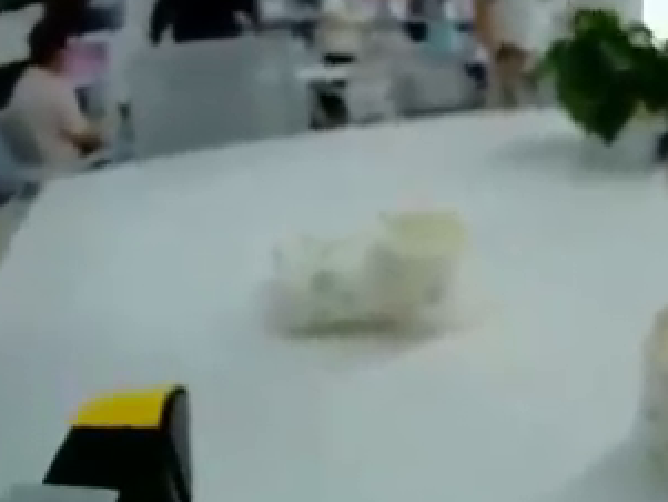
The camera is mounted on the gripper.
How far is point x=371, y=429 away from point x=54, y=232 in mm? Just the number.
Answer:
611
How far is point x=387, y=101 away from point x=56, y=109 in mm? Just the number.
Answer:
1844
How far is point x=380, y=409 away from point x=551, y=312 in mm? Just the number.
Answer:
188
